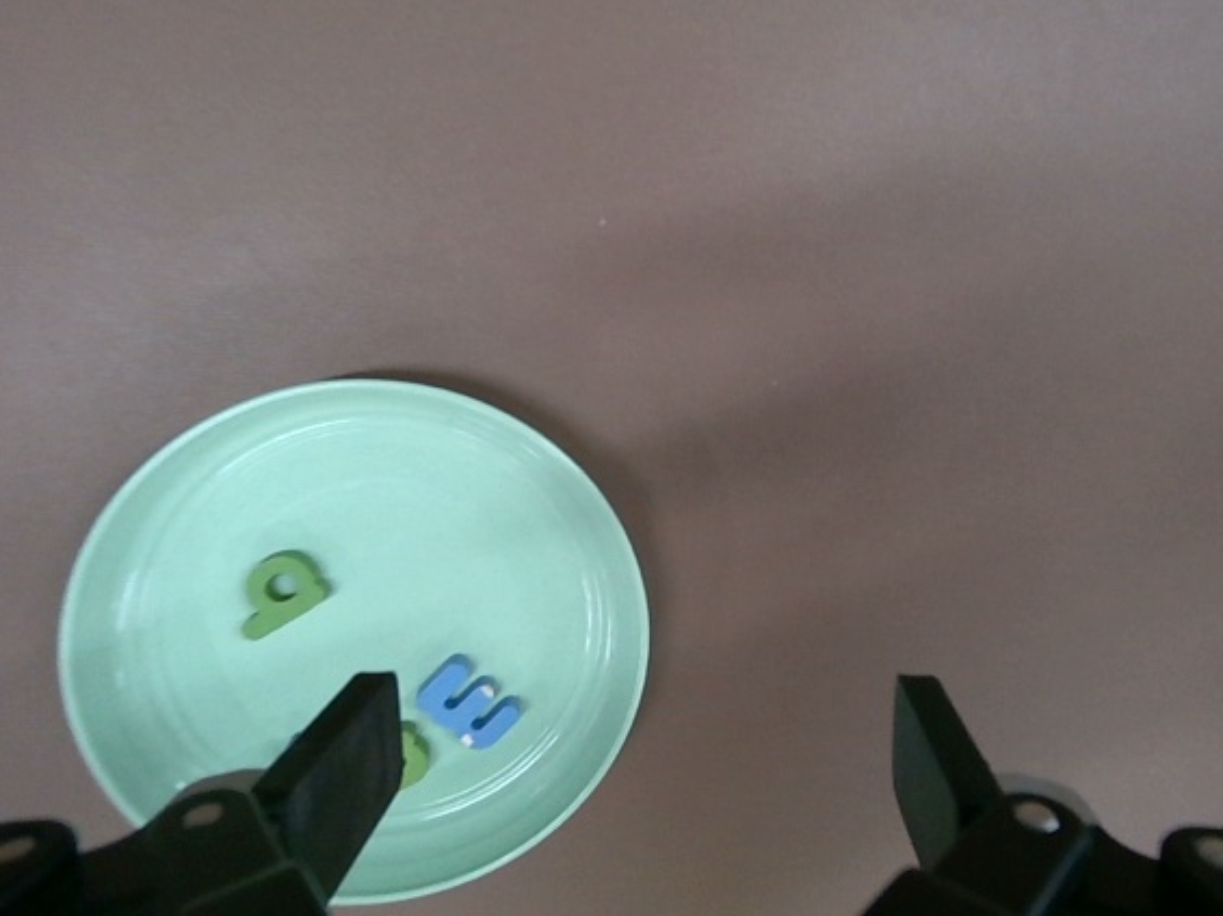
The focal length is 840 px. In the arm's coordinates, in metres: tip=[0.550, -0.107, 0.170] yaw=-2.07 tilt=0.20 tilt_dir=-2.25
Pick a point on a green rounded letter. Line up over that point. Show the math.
Green rounded letter: pixel (282, 594)
Spot straight below the gripper: (593, 524)
Gap right in the picture ≈ -0.115 m
Gap up in the picture ≈ -0.023 m
Picture right, in the arm's axes = (cos(yaw), sin(yaw)) = (cos(-2.07), sin(-2.07)) = (-0.479, -0.878)
Picture up, in the arm's axes = (-sin(yaw), cos(yaw)) = (0.878, -0.479)
Move = gap right × picture right + gap up × picture up = -0.115 × (-0.479, -0.878) + (-0.023) × (0.878, -0.479) = (0.035, 0.112) m
Target = tip + move = (0.550, -0.107) + (0.035, 0.112) = (0.585, 0.005) m
Distance to move = √(0.035² + 0.112²) = 0.117 m
Lined up before moving (within 0.02 m)? 0.117 ≥ 0.02, so no
